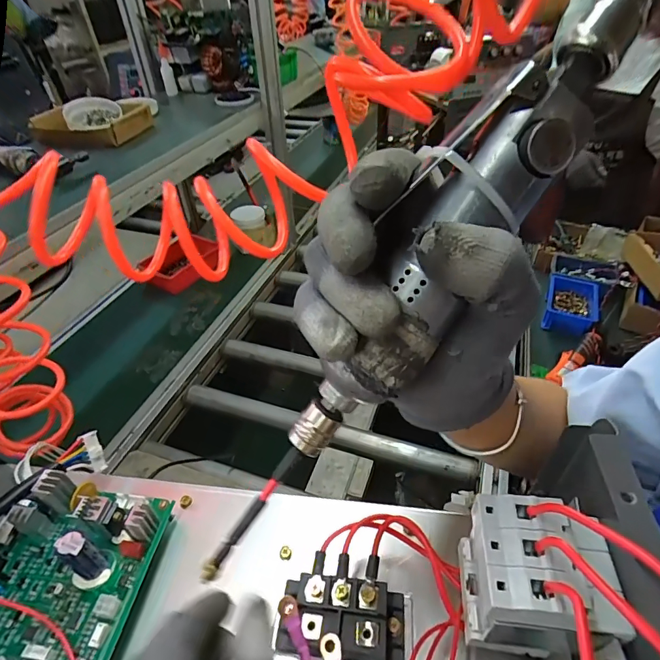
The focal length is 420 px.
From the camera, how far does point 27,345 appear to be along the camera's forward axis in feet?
3.24

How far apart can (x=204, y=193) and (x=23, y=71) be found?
217.3cm

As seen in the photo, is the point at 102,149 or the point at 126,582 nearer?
the point at 126,582

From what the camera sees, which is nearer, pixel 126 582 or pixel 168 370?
pixel 126 582

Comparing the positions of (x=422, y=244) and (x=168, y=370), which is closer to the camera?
(x=422, y=244)

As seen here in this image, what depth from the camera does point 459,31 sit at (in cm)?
26.5

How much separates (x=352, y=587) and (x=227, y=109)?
1014mm

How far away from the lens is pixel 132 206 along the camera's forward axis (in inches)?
28.13

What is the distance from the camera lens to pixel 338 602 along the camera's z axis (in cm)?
26.2

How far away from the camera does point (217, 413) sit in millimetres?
852

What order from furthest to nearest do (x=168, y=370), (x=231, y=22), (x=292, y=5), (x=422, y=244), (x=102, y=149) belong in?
1. (x=292, y=5)
2. (x=231, y=22)
3. (x=168, y=370)
4. (x=102, y=149)
5. (x=422, y=244)

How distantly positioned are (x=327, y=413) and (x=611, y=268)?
1.06 m

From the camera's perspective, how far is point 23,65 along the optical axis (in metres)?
1.78

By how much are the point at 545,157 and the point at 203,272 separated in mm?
248

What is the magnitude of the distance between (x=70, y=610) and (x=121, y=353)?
2.323 ft

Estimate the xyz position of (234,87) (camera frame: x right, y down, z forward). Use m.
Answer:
(-0.239, -0.607, 1.048)

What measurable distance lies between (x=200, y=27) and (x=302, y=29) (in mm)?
1180

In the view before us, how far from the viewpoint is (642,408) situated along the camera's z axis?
25.9 centimetres

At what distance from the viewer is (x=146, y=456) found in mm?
747

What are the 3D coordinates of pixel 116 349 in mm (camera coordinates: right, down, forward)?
(-462, 43, 907)

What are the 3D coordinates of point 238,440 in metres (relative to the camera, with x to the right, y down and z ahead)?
(-0.181, 0.217, 0.826)

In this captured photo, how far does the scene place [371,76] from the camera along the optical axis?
0.25 meters

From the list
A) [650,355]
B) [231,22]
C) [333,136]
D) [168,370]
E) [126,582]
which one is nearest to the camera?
[650,355]
